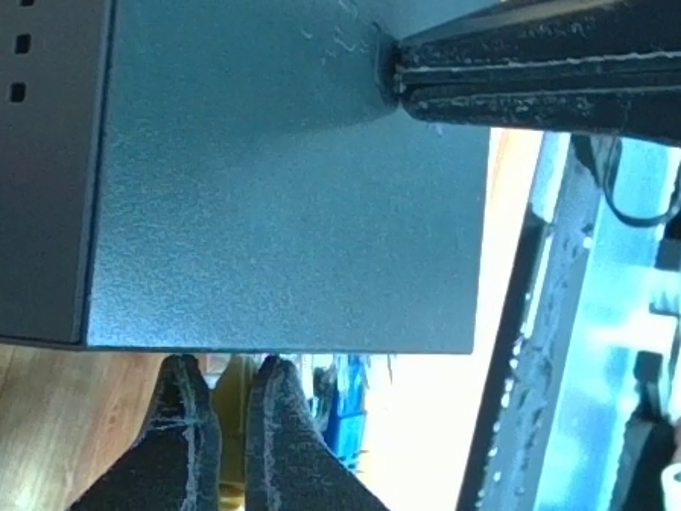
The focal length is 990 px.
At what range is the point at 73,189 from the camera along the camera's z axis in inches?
3.78

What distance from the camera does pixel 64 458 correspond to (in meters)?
0.151

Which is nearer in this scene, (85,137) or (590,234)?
(85,137)

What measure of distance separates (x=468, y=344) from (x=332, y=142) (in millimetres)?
98

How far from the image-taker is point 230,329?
12.3 cm

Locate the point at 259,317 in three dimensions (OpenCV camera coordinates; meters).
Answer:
(-0.011, 0.008, 0.130)

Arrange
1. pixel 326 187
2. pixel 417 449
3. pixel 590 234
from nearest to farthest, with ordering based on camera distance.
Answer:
pixel 326 187, pixel 417 449, pixel 590 234

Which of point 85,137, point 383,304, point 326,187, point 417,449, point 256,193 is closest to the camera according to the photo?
point 85,137

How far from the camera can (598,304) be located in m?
0.659

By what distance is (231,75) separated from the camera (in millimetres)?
118

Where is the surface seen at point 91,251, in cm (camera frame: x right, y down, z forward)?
(-2.5, 0.0, 9.6)

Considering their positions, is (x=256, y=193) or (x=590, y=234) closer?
(x=256, y=193)

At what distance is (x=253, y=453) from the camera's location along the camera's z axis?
0.105 meters

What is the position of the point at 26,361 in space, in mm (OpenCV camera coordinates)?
(-46, 15, 139)

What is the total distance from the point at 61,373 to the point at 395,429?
0.179 metres

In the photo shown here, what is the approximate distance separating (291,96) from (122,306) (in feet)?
0.148

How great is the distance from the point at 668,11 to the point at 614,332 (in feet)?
2.152

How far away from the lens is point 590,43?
150 millimetres

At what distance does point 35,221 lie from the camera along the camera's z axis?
0.097m

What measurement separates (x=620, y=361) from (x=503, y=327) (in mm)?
445

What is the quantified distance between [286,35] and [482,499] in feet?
1.149

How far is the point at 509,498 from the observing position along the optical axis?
0.488 metres

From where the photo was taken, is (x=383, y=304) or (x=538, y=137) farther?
(x=538, y=137)
